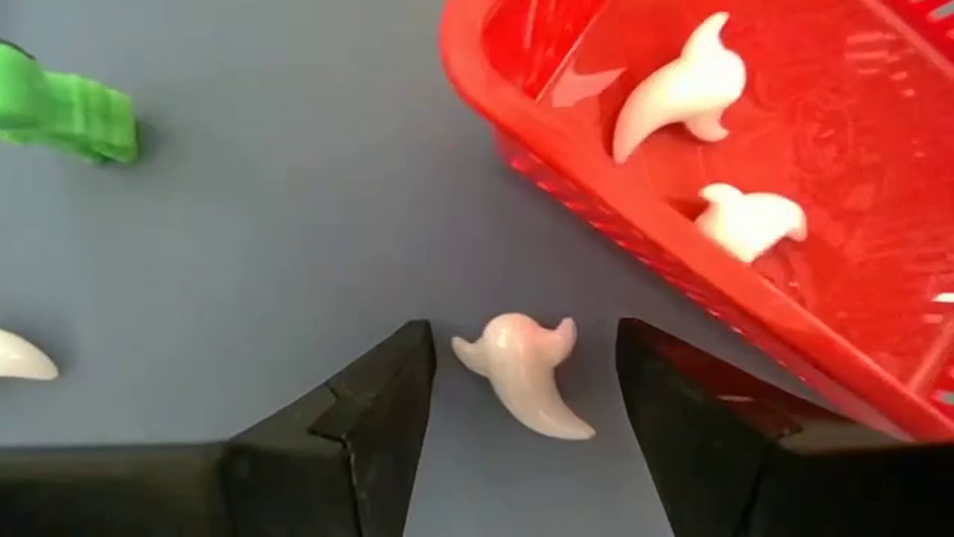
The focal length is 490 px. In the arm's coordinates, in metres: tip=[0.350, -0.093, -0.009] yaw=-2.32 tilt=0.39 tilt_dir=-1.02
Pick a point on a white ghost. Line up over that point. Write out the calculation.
White ghost: at (520, 372)
Spot straight below the gripper: (521, 352)
Gap right in the picture ≈ -0.002 m
Gap up in the picture ≈ -0.004 m
Picture right, in the arm's axes = (cos(yaw), sin(yaw)) = (cos(-2.32), sin(-2.32)) = (-0.681, -0.732)
Picture up, in the arm's axes = (-sin(yaw), cos(yaw)) = (0.732, -0.681)
Move = gap right × picture right + gap up × picture up = -0.002 × (-0.681, -0.732) + (-0.004) × (0.732, -0.681) = (-0.002, 0.004) m
Target = tip + move = (0.350, -0.093) + (-0.002, 0.004) = (0.348, -0.089) m
Distance to move = √((-0.002)² + 0.004²) = 0.004 m
Already lined up (within 0.02 m)? 0.004 < 0.02, so yes
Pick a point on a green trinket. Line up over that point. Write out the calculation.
Green trinket: at (67, 111)
Spot straight below the gripper: (521, 352)
Gap right in the picture ≈ -0.079 m
Gap up in the picture ≈ 0.042 m
Picture right, in the arm's axes = (cos(yaw), sin(yaw)) = (cos(-2.32), sin(-2.32)) = (-0.681, -0.732)
Picture up, in the arm's axes = (-sin(yaw), cos(yaw)) = (0.732, -0.681)
Move = gap right × picture right + gap up × picture up = -0.079 × (-0.681, -0.732) + 0.042 × (0.732, -0.681) = (0.085, 0.029) m
Target = tip + move = (0.350, -0.093) + (0.085, 0.029) = (0.435, -0.064) m
Distance to move = √(0.085² + 0.029²) = 0.090 m
Already lined up (within 0.02 m)? 0.090 ≥ 0.02, so no
